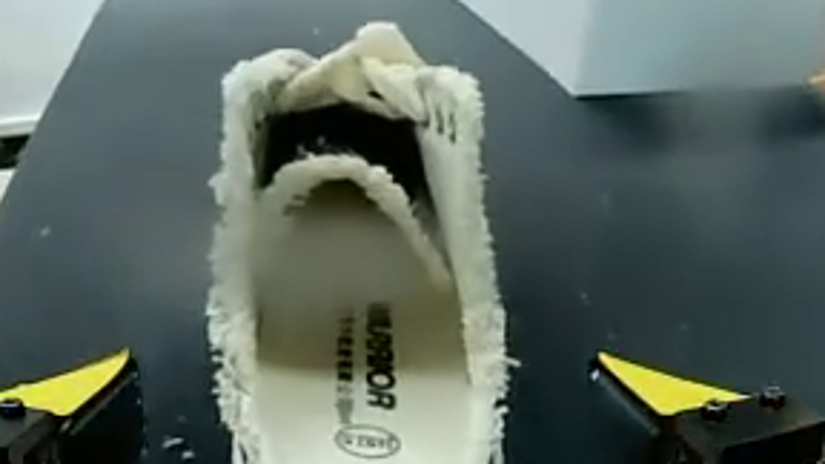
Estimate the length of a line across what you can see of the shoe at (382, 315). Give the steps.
Physical span ≈ 7.8 cm
Opposite edges: (209, 333), (500, 303)
Span in the image = √((500 - 209)² + (333 - 303)²) = 293 px
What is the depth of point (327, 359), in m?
0.170
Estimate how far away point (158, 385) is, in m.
0.196
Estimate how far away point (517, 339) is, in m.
0.224
